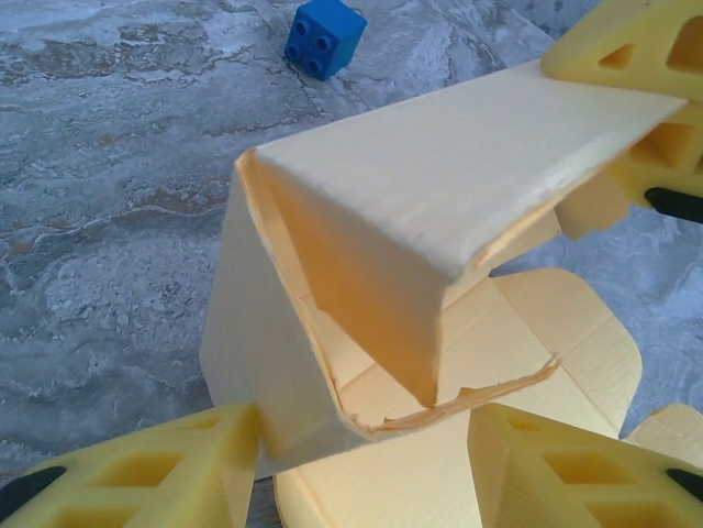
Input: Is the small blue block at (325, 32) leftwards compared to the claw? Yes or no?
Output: yes
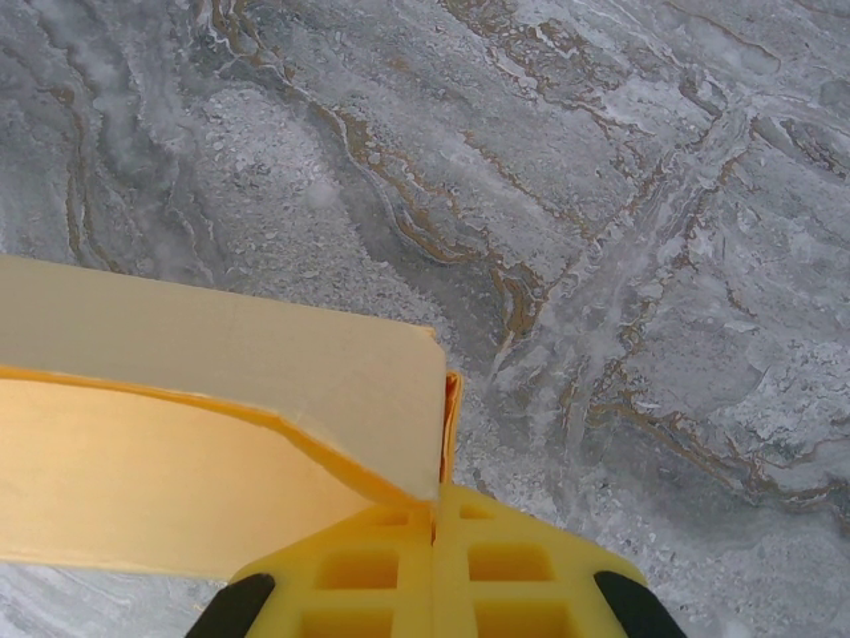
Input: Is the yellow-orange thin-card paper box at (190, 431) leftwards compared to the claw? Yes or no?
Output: yes
